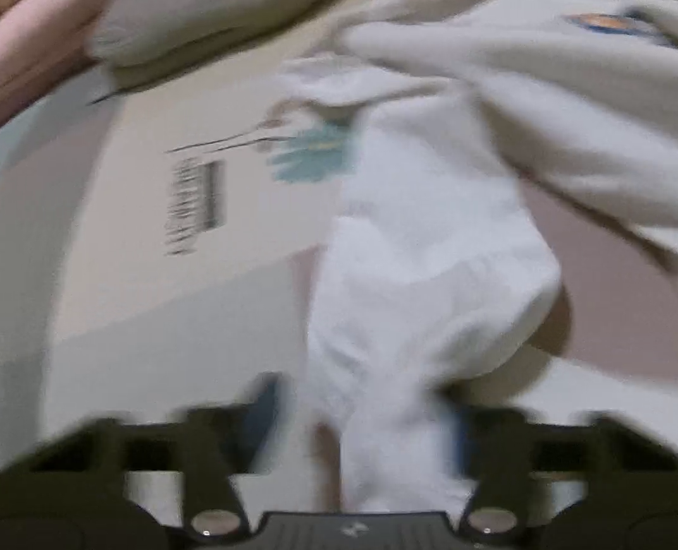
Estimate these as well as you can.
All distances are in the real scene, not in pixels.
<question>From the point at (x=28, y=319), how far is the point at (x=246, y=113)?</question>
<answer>23.5 cm.</answer>
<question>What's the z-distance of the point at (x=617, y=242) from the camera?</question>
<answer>17.9 cm.</answer>
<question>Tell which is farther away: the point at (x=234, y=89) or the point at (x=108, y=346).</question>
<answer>The point at (x=234, y=89).</answer>
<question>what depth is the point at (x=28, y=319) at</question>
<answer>29.4 cm.</answer>
